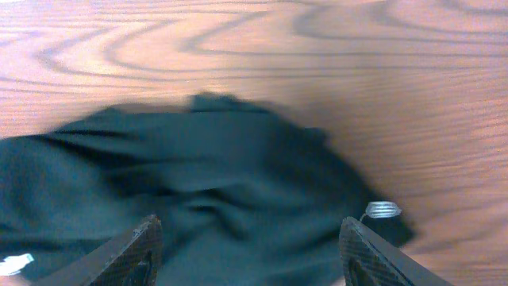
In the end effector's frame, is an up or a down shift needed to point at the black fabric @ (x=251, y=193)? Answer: down
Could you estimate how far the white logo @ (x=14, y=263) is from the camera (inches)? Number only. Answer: 10.3
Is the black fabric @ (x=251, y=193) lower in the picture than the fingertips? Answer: no
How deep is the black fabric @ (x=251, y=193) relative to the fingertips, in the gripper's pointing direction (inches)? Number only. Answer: 5.6
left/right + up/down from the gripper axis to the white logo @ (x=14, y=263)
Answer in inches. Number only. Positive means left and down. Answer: (9.5, 5.9)
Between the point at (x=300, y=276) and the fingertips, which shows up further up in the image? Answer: the fingertips
